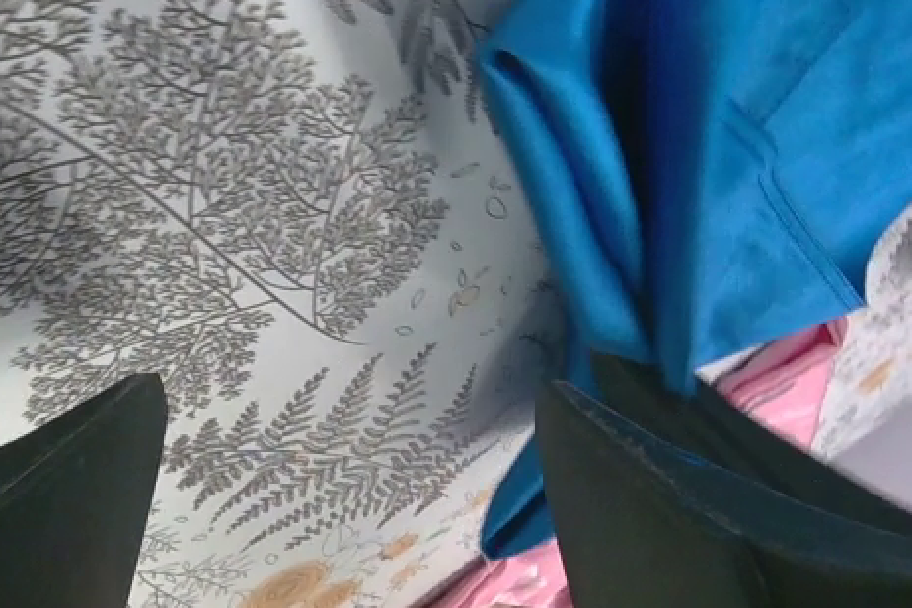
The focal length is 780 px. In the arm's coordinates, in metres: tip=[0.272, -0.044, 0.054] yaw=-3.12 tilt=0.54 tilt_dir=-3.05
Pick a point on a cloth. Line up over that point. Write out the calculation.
Cloth: pixel (530, 579)
Going straight down, the gripper lands at: (259, 268)
Error right in the picture: about 0.135 m
Error up in the picture: about -0.315 m
Picture right, in the arm's axes = (cos(yaw), sin(yaw)) = (cos(-3.12), sin(-3.12)) = (-1.000, -0.022)
Picture up, in the arm's axes = (-sin(yaw), cos(yaw)) = (0.022, -1.000)
Move = error right * picture right + error up * picture up = 0.135 * (-1.000, -0.022) + (-0.315) * (0.022, -1.000) = (-0.142, 0.312) m
New position = tip + move = (0.272, -0.044) + (-0.142, 0.312) = (0.130, 0.268) m
Length of the move = sqrt((-0.142)^2 + 0.312^2) = 0.343 m
Already lined up (within 0.02 m)? 0.343 >= 0.02, so no
